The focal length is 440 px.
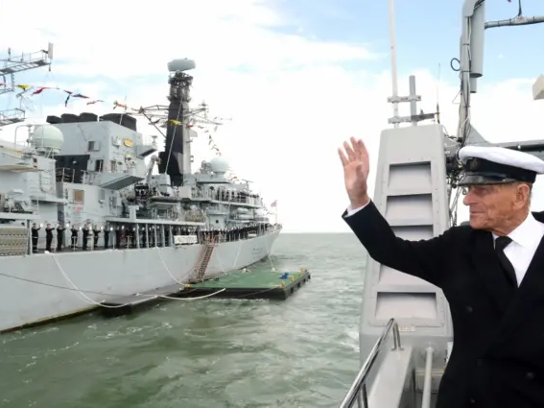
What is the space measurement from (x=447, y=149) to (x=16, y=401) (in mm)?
8344

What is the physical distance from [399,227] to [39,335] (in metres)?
11.8

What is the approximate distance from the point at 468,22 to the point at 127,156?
64.1 feet

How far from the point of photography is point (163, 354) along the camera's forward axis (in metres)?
10.7

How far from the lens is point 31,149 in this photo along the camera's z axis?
1542cm

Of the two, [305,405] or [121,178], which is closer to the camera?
[305,405]

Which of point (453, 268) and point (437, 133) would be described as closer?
point (453, 268)

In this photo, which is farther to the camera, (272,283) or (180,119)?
(180,119)

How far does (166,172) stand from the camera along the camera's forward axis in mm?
28930

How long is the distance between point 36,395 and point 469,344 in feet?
29.2

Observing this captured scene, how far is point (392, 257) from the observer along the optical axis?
1.86 meters

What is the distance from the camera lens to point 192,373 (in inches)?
365

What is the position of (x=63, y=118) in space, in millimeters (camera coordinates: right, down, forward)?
(-11067, -4540, 23410)

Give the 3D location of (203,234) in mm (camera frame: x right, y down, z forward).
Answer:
(-4017, 1811, 25857)

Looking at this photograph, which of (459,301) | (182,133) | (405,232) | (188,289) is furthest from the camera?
(182,133)

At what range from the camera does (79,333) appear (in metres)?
12.6

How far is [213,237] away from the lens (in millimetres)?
25630

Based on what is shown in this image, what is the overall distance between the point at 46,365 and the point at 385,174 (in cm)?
920

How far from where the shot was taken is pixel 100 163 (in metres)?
21.1

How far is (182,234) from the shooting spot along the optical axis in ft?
80.4

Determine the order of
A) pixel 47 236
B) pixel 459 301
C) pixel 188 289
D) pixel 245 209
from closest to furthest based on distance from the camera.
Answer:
pixel 459 301, pixel 47 236, pixel 188 289, pixel 245 209

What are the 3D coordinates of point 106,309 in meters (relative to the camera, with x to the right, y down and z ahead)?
(-5.64, 3.61, 15.03)

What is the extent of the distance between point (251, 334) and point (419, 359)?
9740 millimetres
